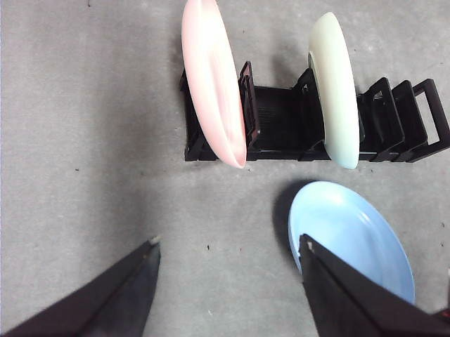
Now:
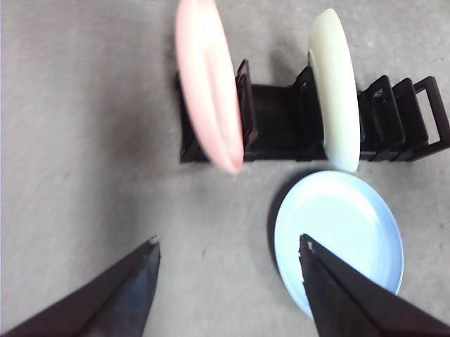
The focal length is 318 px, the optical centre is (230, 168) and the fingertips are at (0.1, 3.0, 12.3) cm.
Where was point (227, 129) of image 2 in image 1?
[231, 128]
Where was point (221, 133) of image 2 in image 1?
[226, 132]
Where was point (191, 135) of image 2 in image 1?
[196, 134]
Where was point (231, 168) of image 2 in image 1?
[235, 165]
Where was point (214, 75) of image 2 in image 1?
[218, 75]
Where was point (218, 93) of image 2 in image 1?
[222, 92]
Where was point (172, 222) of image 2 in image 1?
[178, 217]
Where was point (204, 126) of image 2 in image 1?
[209, 125]
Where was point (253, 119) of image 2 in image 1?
[255, 118]
